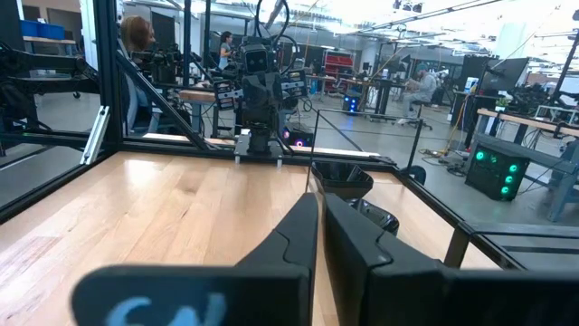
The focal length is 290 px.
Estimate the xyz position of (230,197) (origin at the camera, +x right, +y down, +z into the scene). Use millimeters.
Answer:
(-106, 59, 549)

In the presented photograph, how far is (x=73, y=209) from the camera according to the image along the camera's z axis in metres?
0.455

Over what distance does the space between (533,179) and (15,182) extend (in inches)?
142.54

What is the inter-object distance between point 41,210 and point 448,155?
12.827 feet

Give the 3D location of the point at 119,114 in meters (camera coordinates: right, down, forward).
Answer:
(-0.414, -0.127, 0.725)

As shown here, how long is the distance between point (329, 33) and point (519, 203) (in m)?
3.118

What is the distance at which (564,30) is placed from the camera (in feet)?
11.250

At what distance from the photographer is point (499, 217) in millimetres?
2364

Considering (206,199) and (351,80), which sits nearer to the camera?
(206,199)

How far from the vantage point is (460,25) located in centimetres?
407.5

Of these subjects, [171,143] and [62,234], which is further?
[171,143]

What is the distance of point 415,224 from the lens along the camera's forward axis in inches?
20.43

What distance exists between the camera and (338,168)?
499 millimetres

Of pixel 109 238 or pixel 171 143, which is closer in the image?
pixel 109 238

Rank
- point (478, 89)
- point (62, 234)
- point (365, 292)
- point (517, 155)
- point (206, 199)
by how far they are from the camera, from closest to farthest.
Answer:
point (365, 292)
point (62, 234)
point (206, 199)
point (517, 155)
point (478, 89)

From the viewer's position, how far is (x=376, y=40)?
4.259 m

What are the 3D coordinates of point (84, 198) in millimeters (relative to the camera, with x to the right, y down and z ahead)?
(-338, 55, 488)

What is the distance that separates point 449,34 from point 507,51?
757 mm

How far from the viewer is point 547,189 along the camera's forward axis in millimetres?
3049

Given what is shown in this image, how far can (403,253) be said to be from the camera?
64 mm

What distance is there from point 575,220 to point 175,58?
3489 mm

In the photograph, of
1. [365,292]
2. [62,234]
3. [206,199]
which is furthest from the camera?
[206,199]

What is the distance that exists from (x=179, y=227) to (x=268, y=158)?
0.336m
